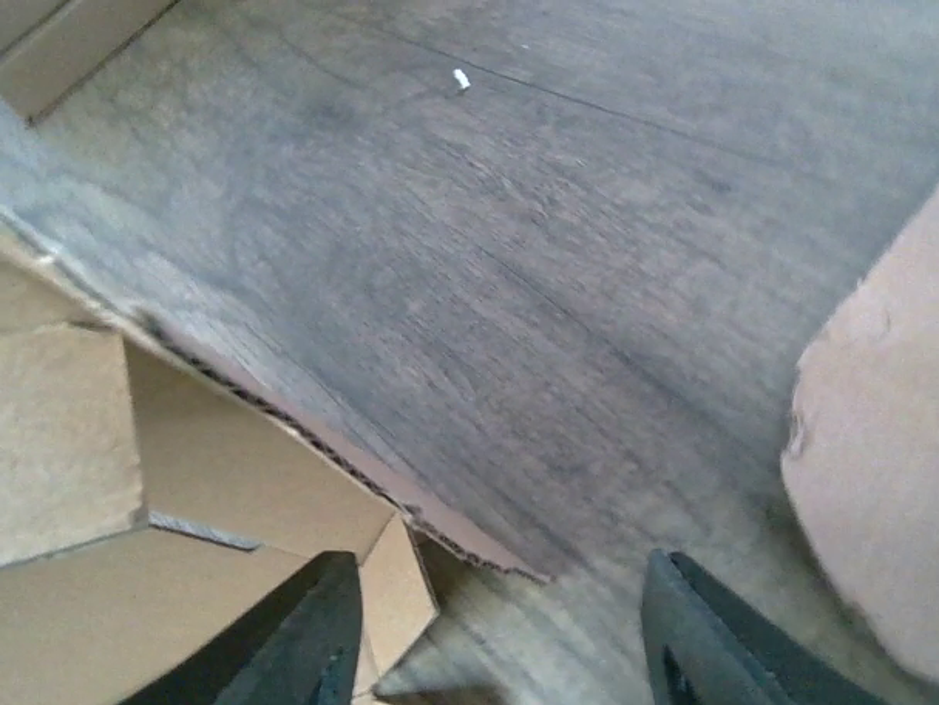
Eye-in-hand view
Are my fingertips within 3 cm of the box seen at (252, 493)?
=> no
